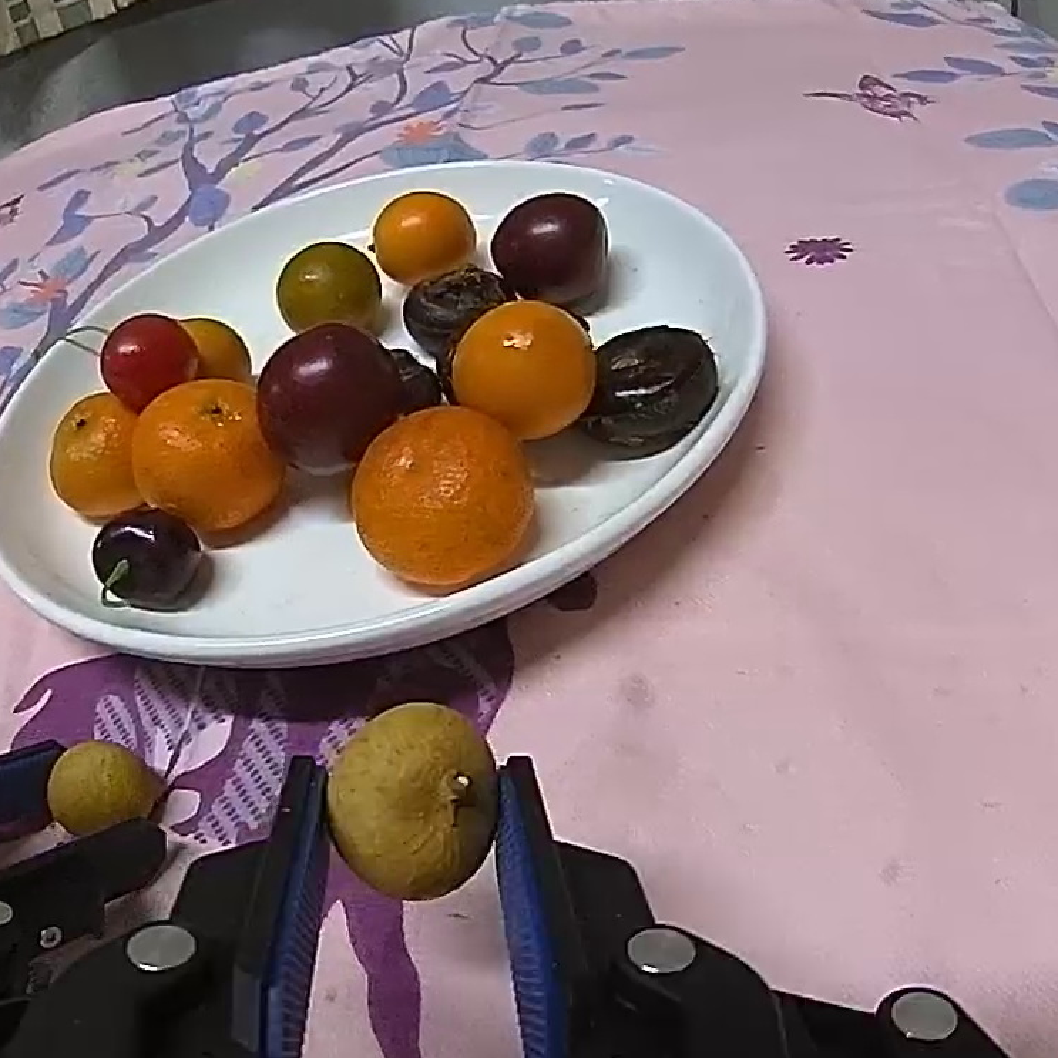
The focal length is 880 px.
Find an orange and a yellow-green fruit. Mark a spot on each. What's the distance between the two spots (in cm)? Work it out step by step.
Orange: pixel (443, 489), depth ≈ 19.8 cm
Yellow-green fruit: pixel (410, 785), depth ≈ 10.6 cm
Difference in the image plane ≈ 4.5 cm
Depth difference = 19.8 - 10.6 = 9.2 cm
Distance = √(difference in the image plane² + depth difference²) = √(4.5² + 9.2²) = 10.2 cm
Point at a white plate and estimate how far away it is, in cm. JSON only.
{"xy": [292, 591], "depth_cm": 23.2}
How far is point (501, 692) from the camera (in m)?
0.20
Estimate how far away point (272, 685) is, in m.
0.22
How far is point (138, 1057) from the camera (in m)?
0.06
